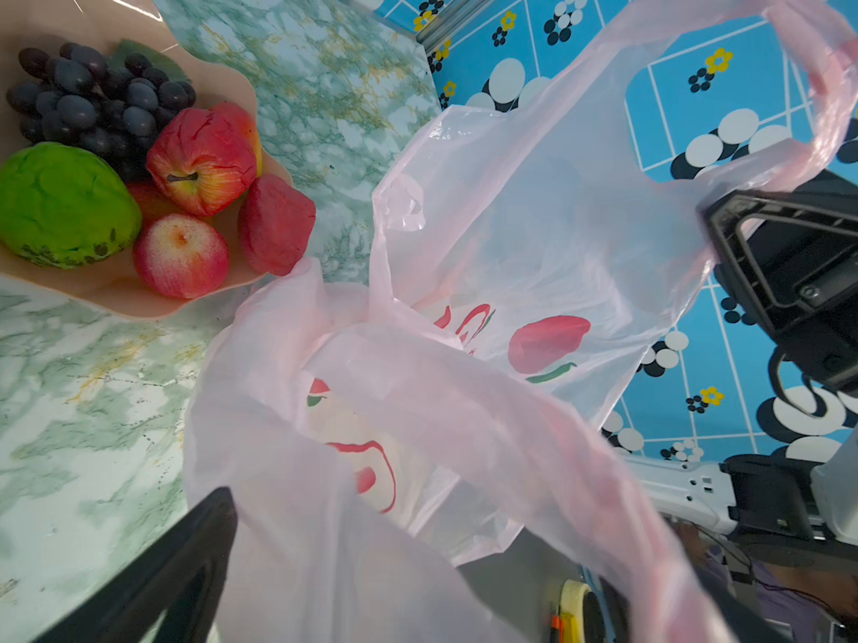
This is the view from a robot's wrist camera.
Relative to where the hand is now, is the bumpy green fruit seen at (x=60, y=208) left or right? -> left
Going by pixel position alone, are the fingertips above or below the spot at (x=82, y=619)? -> above
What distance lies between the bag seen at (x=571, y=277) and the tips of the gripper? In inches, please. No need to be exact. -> ~6 inches
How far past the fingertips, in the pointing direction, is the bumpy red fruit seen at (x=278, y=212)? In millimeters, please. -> ~241 millimeters
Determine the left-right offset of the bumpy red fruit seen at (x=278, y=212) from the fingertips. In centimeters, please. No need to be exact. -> left by 11 centimeters
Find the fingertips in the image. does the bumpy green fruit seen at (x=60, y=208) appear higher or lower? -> higher
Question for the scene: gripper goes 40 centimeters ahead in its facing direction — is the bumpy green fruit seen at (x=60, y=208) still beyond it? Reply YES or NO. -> NO
